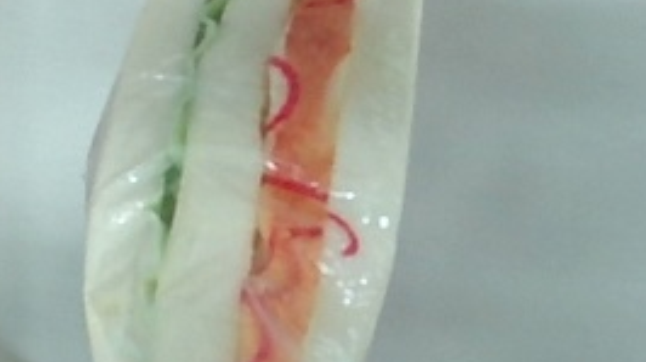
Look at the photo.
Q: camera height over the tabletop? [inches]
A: 10
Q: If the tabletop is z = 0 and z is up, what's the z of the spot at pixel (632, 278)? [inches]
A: 0
